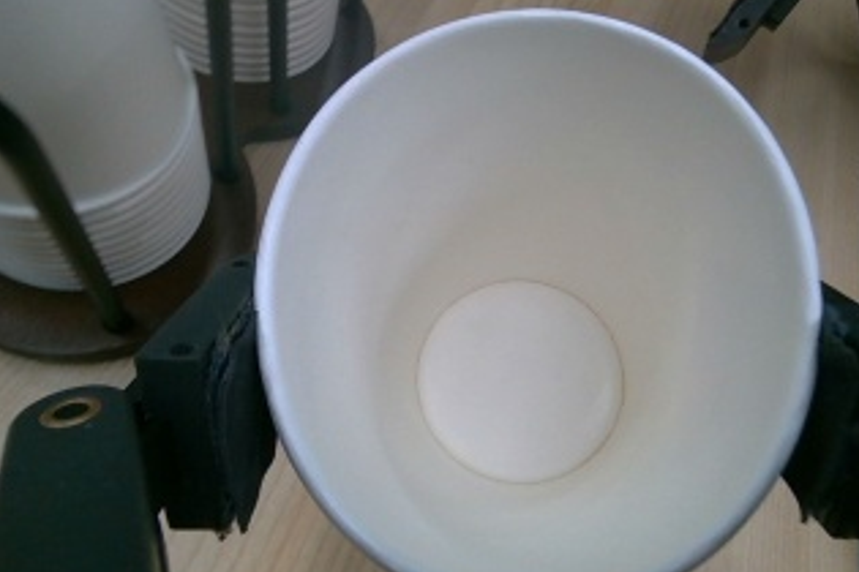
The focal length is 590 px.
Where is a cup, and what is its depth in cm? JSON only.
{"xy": [541, 281], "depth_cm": 12.3}
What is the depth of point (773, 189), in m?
0.08
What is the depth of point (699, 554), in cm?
6.6
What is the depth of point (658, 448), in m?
0.09
